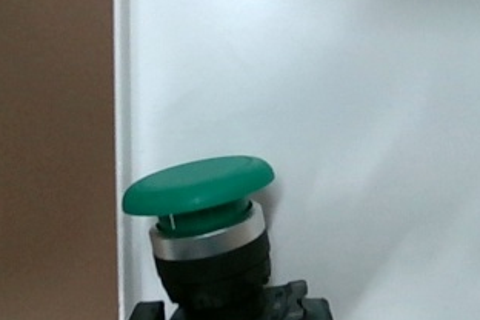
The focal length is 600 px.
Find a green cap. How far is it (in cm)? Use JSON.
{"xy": [196, 197], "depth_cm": 14.1}
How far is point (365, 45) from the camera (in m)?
0.181
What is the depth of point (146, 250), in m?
0.184
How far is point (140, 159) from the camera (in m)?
0.186
